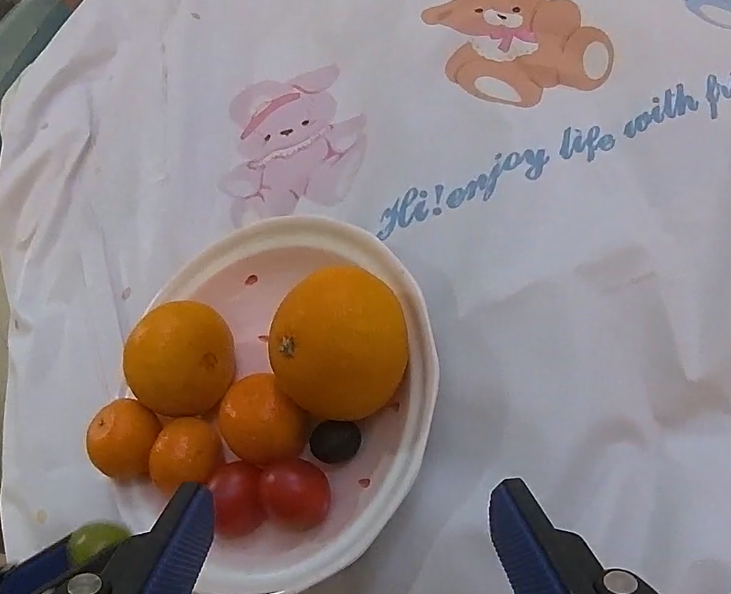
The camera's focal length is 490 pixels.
The camera sees point 403,591 at a depth of 164 mm.
Out of point 110,144 and point 170,555, closest to the camera is point 170,555.
Looking at point 402,519 and point 168,159, what sits nearer the lens is point 402,519.
Measured from the camera, point 613,456 is 156 mm away.
